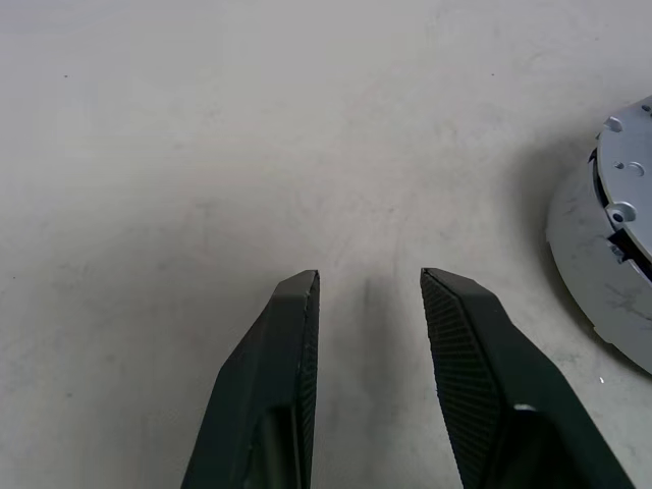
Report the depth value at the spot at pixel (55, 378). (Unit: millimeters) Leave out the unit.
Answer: 108
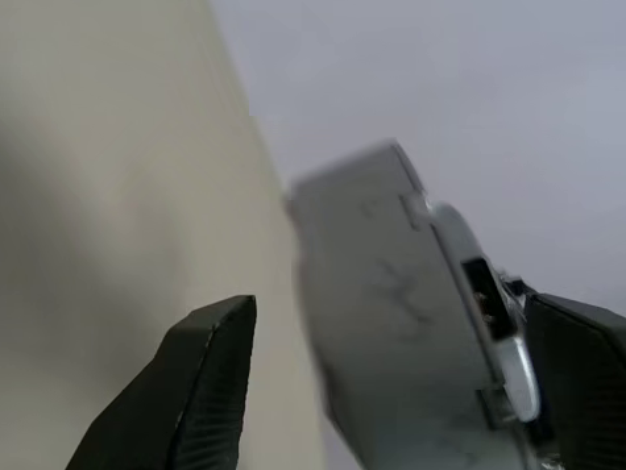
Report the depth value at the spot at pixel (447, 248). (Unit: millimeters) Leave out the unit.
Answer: 104
